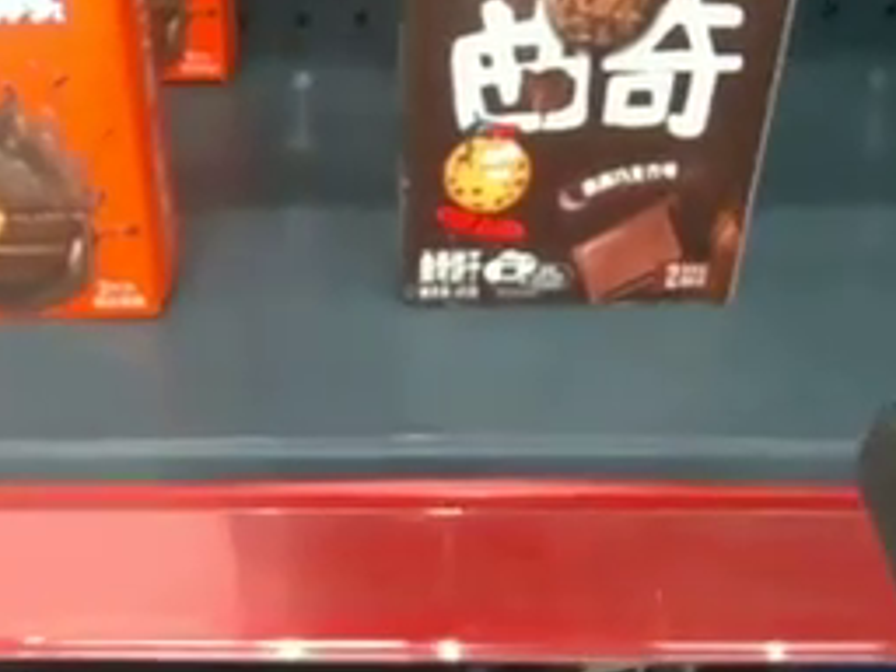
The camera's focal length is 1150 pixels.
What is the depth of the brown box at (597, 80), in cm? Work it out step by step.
Real size ≈ 8.9 cm
Opposite edges: (407, 80), (775, 80)
Size in pixels = 775 − 407 = 368 px
Distance from the camera = focal length × real size / size in pixels = 1150 × 8.9 / 368 = 27.8 cm
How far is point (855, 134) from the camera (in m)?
0.407
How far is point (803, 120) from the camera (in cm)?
41.9
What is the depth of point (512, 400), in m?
0.279
